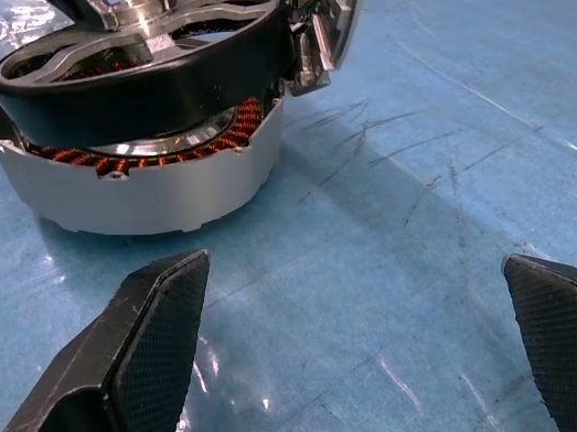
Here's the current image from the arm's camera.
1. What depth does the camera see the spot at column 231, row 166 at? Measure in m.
0.133m
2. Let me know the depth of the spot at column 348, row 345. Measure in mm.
120mm
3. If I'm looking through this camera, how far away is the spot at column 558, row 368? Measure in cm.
7.8cm
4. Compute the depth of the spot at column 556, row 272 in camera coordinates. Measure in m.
0.081m
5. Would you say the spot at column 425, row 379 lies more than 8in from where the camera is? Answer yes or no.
no
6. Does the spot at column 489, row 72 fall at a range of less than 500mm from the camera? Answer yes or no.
yes
